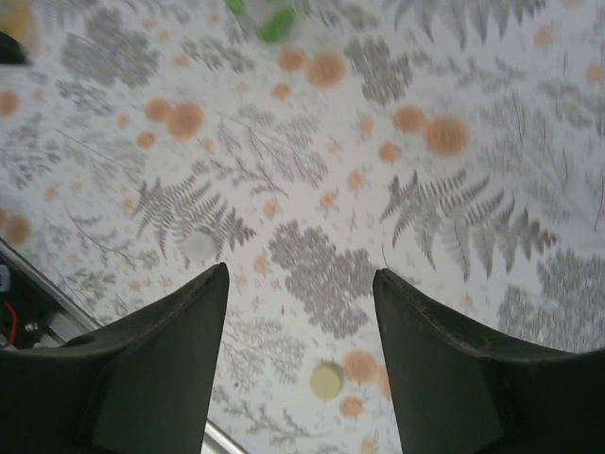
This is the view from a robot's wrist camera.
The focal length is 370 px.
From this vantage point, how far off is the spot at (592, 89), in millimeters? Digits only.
339
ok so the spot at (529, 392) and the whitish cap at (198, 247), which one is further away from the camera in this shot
whitish cap at (198, 247)
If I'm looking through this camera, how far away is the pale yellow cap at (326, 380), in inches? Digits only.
14.2
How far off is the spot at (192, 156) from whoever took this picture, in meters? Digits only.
0.429
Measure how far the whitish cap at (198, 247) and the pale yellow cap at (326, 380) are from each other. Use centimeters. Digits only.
19.5
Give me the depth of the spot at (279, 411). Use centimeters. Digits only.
36.8
